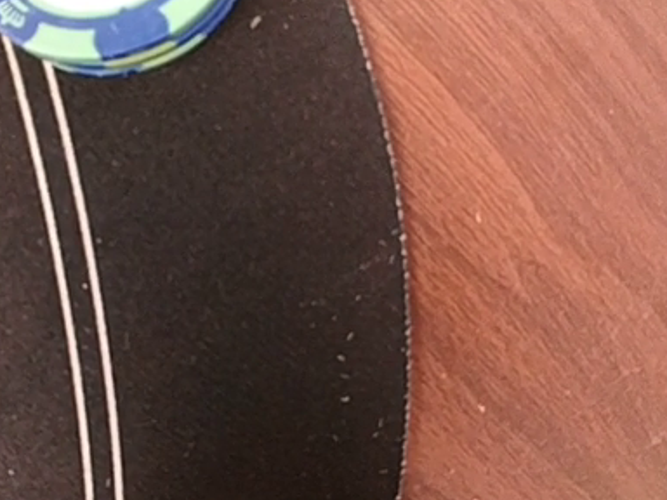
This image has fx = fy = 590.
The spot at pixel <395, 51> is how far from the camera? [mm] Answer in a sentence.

The estimated depth of the spot at pixel <395, 51> from the camera is 91 millimeters.

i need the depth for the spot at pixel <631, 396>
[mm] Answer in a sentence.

The spot at pixel <631, 396> is at a depth of 106 millimeters.

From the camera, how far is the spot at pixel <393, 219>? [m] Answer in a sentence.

From the viewpoint of this photo, the spot at pixel <393, 219> is 0.091 meters away.

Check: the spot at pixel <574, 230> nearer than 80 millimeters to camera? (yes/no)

no

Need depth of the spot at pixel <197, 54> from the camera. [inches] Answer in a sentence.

The camera sees the spot at pixel <197, 54> at a depth of 3.3 inches.

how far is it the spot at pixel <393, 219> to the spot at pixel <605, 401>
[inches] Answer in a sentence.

Taking depth into account, the spot at pixel <393, 219> and the spot at pixel <605, 401> are 2.3 inches apart.

